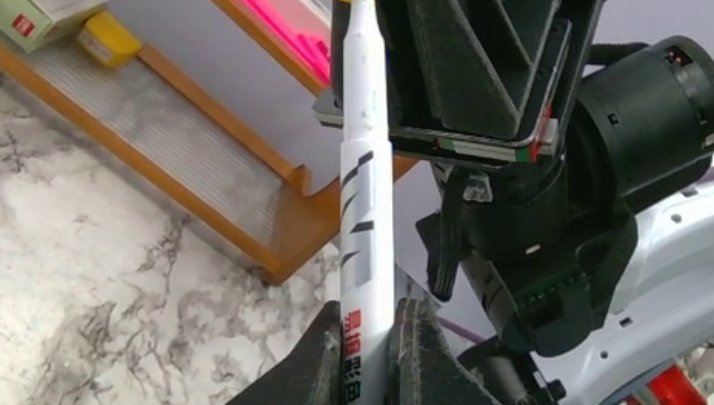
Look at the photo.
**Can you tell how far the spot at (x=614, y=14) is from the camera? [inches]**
about 25.7 in

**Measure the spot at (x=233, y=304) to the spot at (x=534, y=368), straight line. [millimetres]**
about 228 mm

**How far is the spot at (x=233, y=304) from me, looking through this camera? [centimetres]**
about 51.1 cm

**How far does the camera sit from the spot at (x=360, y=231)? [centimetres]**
about 12.5 cm

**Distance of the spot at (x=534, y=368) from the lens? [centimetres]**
about 44.7 cm

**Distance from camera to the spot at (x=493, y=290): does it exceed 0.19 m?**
yes

